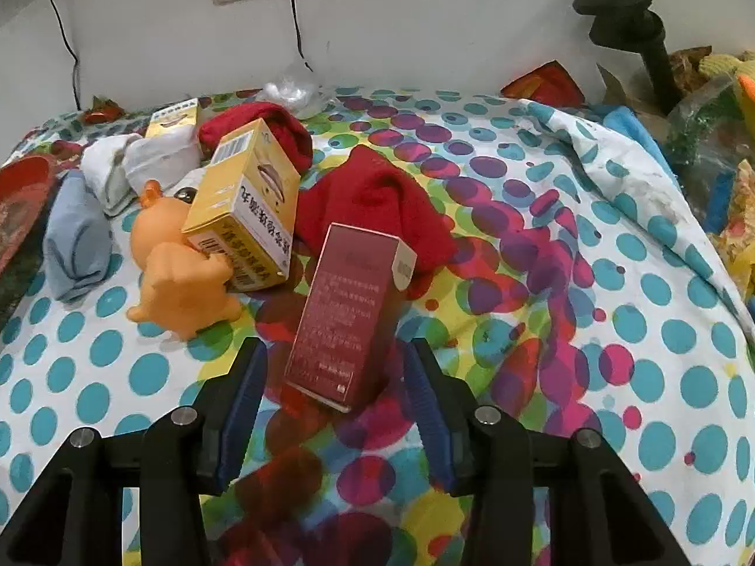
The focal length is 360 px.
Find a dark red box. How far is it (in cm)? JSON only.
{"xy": [345, 314], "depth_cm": 12.2}
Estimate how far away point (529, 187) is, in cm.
22.1
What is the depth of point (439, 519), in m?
0.100
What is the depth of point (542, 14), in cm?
24.9
